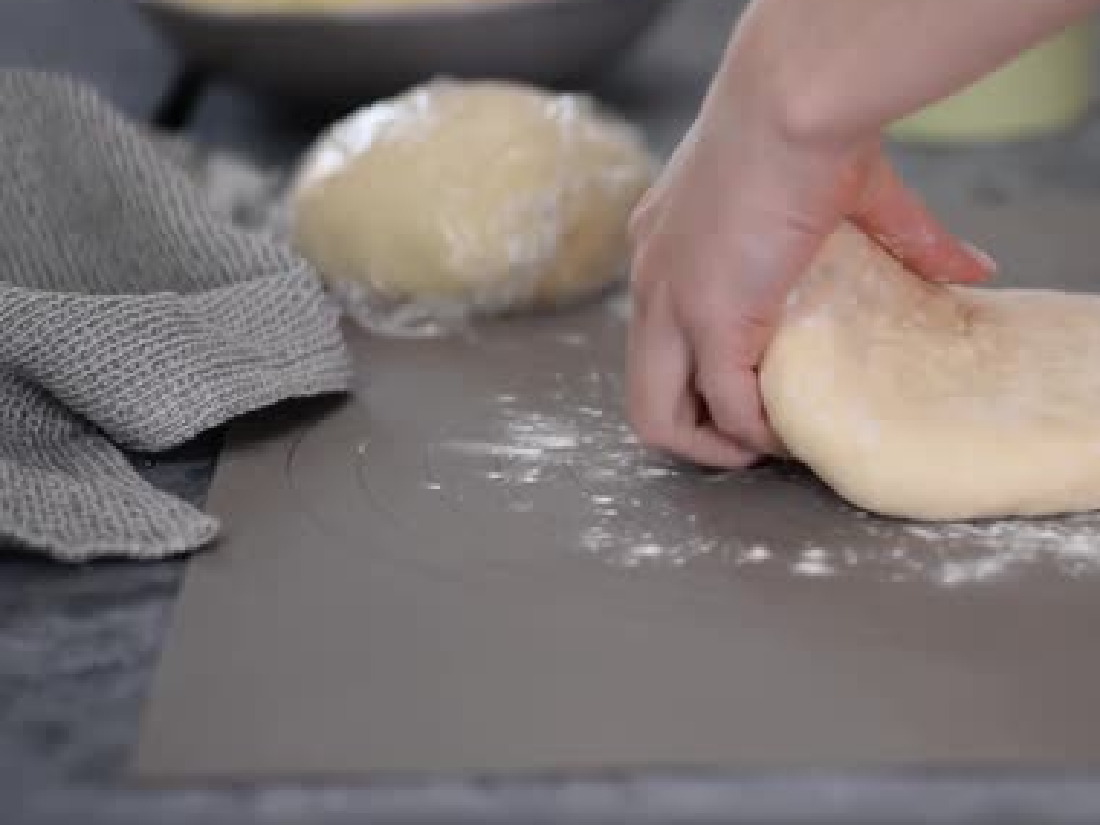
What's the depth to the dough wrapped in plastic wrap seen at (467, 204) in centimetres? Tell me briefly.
125.5 centimeters, roughly.
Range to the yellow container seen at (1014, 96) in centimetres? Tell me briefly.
144.4 centimeters.
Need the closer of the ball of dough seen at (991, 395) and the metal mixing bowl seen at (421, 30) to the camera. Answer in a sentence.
The ball of dough is the nearer one.
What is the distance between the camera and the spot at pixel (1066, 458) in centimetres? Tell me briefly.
107.9 centimeters or so.
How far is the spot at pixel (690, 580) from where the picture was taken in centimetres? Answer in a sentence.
I'd say 105.6 centimeters.
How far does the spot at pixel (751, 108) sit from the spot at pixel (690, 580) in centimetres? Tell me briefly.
About 15.3 centimeters apart.
